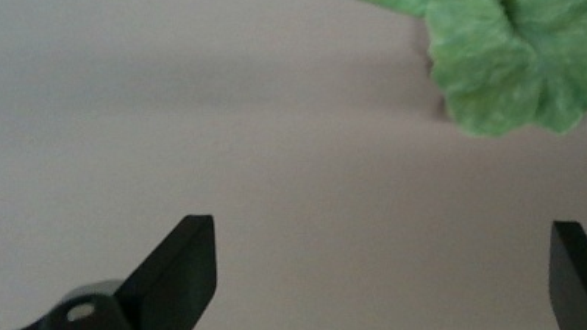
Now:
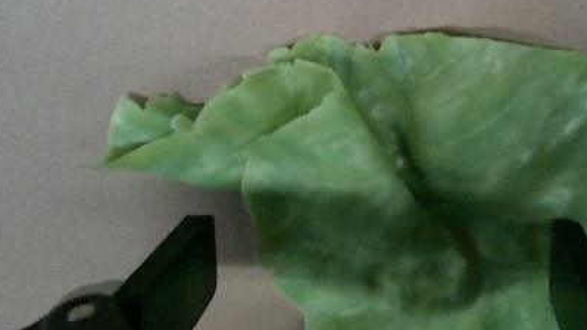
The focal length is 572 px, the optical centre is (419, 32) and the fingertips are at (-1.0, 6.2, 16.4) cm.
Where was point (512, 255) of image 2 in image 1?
[557, 58]
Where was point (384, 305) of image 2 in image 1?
[491, 82]
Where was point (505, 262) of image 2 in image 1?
[553, 61]
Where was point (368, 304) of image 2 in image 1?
[482, 82]
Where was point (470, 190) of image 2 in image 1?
[538, 20]
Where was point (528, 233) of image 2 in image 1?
[566, 47]
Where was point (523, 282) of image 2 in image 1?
[562, 74]
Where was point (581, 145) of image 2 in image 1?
out of view
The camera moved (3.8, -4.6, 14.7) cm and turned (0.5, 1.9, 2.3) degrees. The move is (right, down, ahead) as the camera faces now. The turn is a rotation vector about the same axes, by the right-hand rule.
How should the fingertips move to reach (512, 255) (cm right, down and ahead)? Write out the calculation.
In image 1: (557, 58)
Lens distortion: small
Without the rotation = (557, 58) rotated by (-0.5, -1.9, -2.3) degrees = (538, 58)
Shift in y = 58 - 255 = -197 px
Pixels from centre = 58 - 32 = 26 px
Depth = (focal length * move down - pixels from centre * move ahead) / shift = (572 * (-4.6) - 26 * 14.7) / (-197) = (-2631.2 - 382.2) / (-197) = -3013.4 / (-197) = 15.3 cm
Right of the camera = (x - centre x) * depth / focal length = (512 - 419) * 15.3 / 572 = 2.5 cm
Down from the camera = (y - centre y) * depth / focal length = (255 - 32) * 15.3 / 572 = 6.0 cm
From the fingertips = (right, down, depth) - fingertips = (2.5, 6.0, 15.3) - (-1.0, 6.2, 16.4) = (3.5, -0.2, -1.1) cm
Between the fingers? maybe
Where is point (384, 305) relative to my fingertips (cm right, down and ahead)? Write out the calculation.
In image 1: (491, 82)
Lens distortion: small
Without the rotation = (491, 82) rotated by (-0.5, -1.9, -2.3) degrees = (474, 84)
Shift in y = 84 - 305 = -221 px
Pixels from centre = 84 - 32 = 52 px
Depth = (focal length * move down - pixels from centre * move ahead) / shift = (572 * (-4.6) - 52 * 14.7) / (-221) = (-2631.2 - 764.4) / (-221) = -3395.6 / (-221) = 15.4 cm
Right of the camera = (x - centre x) * depth / focal length = (384 - 419) * 15.4 / 572 = -0.9 cm
Down from the camera = (y - centre y) * depth / focal length = (305 - 32) * 15.4 / 572 = 7.3 cm
From the fingertips = (right, down, depth) - fingertips = (-0.9, 7.3, 15.4) - (-1.0, 6.2, 16.4) = (0.1, 1.1, -1.0) cm
Between the fingers? maybe
